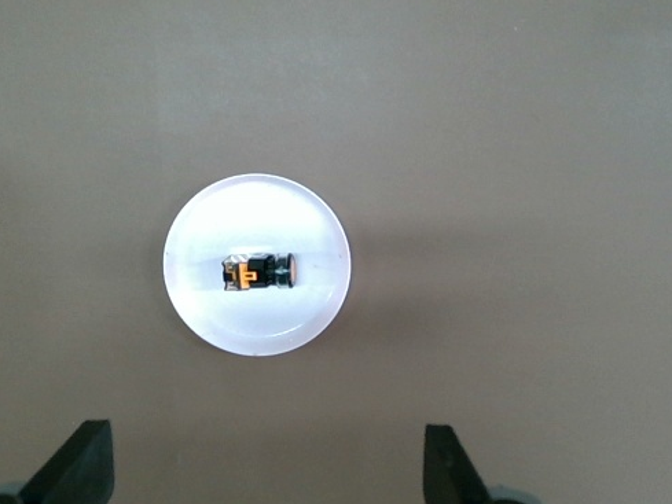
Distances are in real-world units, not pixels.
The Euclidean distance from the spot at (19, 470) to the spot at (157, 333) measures twenty-two centimetres.
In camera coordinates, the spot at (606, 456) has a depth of sixty-one centimetres.
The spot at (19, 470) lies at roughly fifty-six centimetres from the camera.
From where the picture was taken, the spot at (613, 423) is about sixty centimetres away.
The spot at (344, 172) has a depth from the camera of fifty-three centimetres.
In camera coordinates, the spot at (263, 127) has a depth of fifty-one centimetres.
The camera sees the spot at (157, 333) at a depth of fifty-four centimetres.
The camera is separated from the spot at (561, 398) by fifty-nine centimetres.
